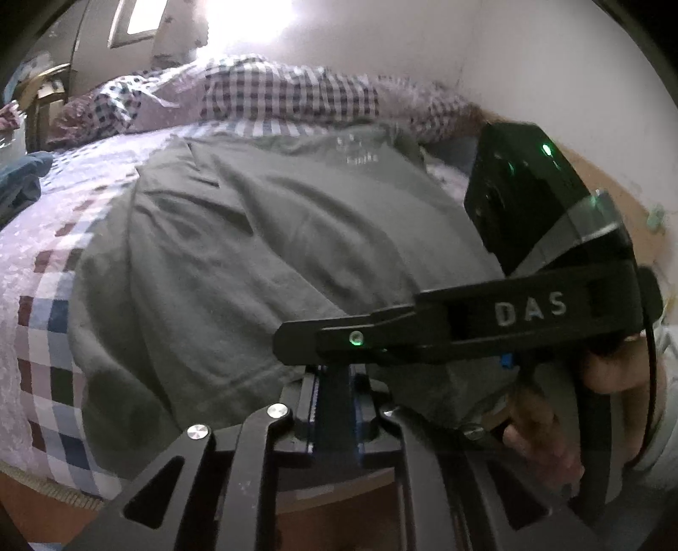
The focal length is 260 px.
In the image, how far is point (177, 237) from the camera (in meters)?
0.17

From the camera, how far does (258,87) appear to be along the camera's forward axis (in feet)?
2.08

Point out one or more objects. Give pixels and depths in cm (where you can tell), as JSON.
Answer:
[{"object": "rumpled checked quilt", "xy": [288, 93], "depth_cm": 68.7}, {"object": "grey-green T-shirt", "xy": [254, 254], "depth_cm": 17.9}, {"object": "checked bedspread", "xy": [47, 339]}]

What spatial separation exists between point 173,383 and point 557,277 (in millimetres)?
174

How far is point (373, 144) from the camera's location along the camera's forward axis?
1.467ft

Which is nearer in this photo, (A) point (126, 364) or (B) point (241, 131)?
(A) point (126, 364)

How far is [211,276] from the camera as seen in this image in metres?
0.16

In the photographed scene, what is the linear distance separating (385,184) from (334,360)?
1.115 ft

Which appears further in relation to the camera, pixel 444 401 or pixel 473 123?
pixel 473 123

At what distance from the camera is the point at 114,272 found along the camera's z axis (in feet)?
0.44

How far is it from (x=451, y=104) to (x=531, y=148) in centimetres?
122.8

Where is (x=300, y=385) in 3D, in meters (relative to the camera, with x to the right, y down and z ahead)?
(-0.013, 0.034, 0.094)

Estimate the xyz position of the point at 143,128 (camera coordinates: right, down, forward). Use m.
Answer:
(-0.577, -0.502, 0.508)

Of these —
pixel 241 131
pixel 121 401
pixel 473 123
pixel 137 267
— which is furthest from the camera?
pixel 473 123

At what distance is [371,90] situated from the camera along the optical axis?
78.6 cm

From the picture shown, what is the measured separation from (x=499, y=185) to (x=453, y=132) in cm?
123.1

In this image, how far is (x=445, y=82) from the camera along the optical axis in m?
1.16

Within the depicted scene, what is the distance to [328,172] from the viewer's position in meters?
0.36
